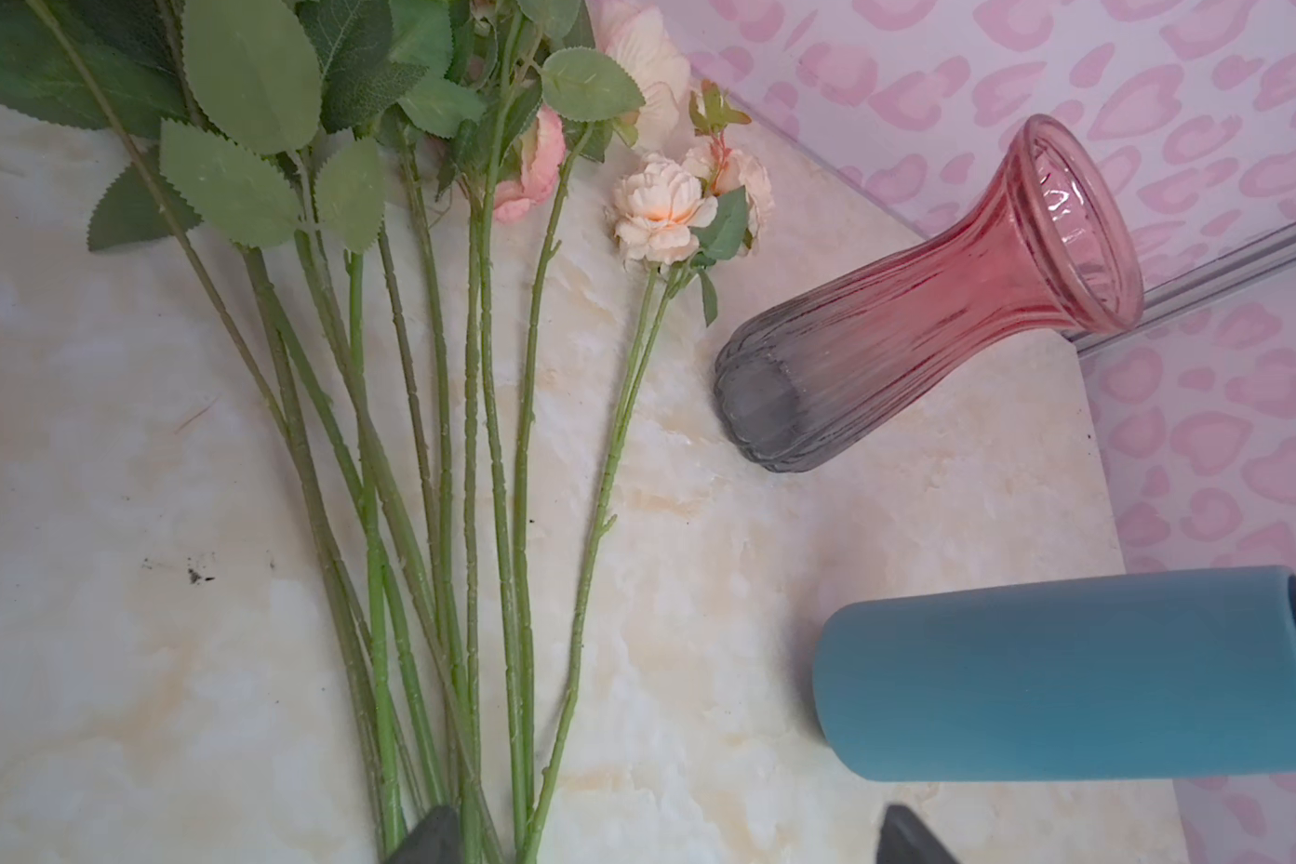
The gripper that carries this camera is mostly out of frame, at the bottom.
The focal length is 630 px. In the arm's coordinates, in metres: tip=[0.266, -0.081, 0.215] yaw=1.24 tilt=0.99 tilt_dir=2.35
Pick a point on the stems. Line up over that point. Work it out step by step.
Stems: pixel (474, 603)
Where the gripper would land: (372, 789)
Error right in the image ≈ 0.030 m
Error up in the image ≈ 0.072 m
Image right, in the arm's axes = (cos(yaw), sin(yaw)) = (cos(1.24), sin(1.24)) = (0.325, 0.946)
Image up, in the arm's axes = (-sin(yaw), cos(yaw)) = (-0.946, 0.325)
Move = error right · image right + error up · image up = 0.030 · (0.325, 0.946) + 0.072 · (-0.946, 0.325) = (-0.058, 0.052) m
New position = tip + move = (0.266, -0.081) + (-0.058, 0.052) = (0.208, -0.029) m
Distance to move = √((-0.058)² + 0.052²) = 0.078 m
Lined up already (within 0.02 m)? 0.078 ≥ 0.02, so no
